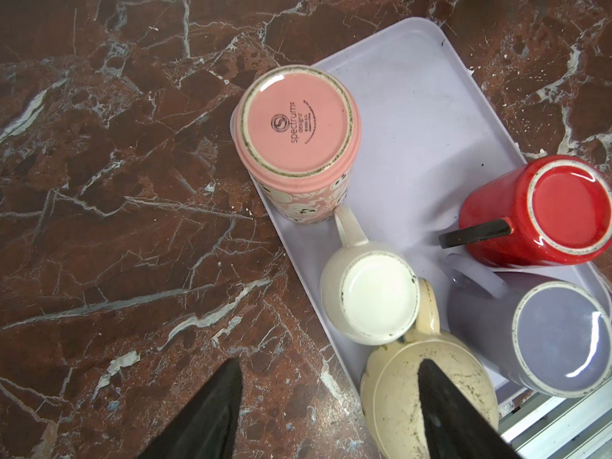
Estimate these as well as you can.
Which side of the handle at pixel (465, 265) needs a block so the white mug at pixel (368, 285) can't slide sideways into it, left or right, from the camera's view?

Left.

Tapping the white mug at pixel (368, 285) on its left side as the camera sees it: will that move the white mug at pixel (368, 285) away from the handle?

No.

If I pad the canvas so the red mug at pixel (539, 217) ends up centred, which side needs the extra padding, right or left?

Right.

